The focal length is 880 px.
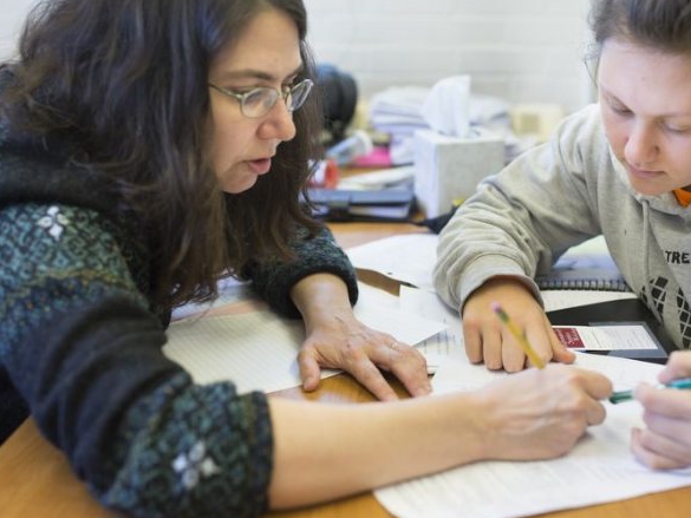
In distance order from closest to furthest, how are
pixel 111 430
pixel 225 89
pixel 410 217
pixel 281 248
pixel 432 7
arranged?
pixel 111 430
pixel 225 89
pixel 281 248
pixel 410 217
pixel 432 7

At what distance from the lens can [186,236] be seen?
0.97 m

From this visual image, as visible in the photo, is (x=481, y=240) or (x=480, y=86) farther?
(x=480, y=86)

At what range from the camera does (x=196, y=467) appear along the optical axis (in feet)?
2.48

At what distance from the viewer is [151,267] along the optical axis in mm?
1023

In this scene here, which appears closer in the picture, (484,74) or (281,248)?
(281,248)

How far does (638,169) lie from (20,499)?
0.77 meters

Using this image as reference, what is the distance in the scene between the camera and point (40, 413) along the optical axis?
79 cm

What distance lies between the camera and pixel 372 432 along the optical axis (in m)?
0.83

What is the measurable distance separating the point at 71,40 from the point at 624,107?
64 cm

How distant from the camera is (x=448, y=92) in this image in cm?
184

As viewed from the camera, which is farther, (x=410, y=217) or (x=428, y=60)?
(x=428, y=60)

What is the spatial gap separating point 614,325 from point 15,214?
0.78 meters

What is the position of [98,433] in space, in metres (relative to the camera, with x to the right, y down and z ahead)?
(-0.21, 0.15, 0.75)

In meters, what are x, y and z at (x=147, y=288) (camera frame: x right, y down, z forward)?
(-0.23, 0.03, 1.02)

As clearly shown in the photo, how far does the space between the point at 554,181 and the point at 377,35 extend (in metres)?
1.31

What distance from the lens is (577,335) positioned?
3.79ft

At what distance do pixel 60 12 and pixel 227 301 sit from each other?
18.6 inches

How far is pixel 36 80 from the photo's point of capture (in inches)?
38.5

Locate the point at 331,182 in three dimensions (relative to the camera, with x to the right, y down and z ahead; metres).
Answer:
(-0.03, -0.17, 1.98)

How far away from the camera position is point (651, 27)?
3.17ft

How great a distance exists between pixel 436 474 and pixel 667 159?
478 millimetres

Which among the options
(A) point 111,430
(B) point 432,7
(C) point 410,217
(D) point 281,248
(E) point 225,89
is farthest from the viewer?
(B) point 432,7
